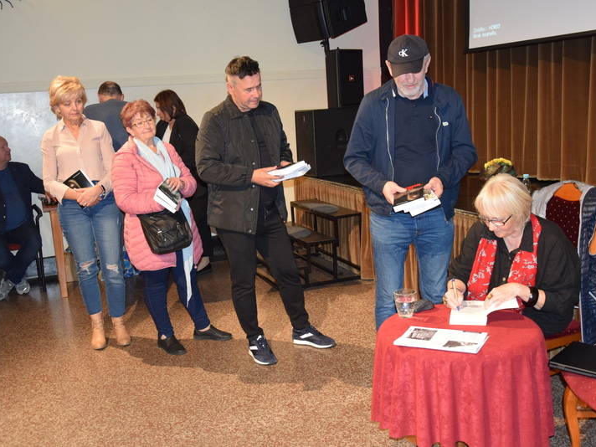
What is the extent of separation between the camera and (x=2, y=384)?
10.8 feet

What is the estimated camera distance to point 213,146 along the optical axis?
299 centimetres

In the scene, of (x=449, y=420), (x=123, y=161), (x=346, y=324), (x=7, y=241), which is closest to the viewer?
(x=449, y=420)

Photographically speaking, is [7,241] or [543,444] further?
[7,241]

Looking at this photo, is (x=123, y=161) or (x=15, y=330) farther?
(x=15, y=330)

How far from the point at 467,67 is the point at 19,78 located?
13.4 feet

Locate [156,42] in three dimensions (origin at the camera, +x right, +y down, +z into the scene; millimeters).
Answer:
(-1364, -1743, 5834)

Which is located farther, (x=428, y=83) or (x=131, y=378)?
(x=131, y=378)

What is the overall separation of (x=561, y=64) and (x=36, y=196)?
15.5 ft

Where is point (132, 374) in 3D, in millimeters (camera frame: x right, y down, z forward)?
(-905, 827, 3321)

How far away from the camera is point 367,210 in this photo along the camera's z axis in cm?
456

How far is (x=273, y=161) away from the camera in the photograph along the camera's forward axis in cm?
312

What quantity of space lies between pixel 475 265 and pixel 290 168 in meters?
0.98

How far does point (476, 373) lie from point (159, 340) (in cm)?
226

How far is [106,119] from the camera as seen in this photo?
399 cm

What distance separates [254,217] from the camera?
9.90 ft

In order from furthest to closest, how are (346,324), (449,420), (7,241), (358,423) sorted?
(7,241) > (346,324) > (358,423) > (449,420)

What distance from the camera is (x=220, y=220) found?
3.04 metres

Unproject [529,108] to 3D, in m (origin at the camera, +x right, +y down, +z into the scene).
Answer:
(1.90, -0.94, 4.95)

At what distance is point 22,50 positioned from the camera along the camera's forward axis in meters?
5.49

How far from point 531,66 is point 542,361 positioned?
355 cm

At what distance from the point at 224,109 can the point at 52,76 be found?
10.9ft

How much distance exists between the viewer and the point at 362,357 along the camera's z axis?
10.8ft
